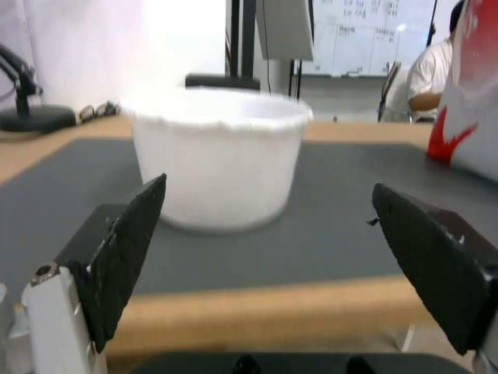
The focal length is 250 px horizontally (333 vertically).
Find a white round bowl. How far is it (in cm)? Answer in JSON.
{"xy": [223, 144], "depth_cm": 24.6}
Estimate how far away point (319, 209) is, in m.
0.339
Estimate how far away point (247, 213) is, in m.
0.293
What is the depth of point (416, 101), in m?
1.842
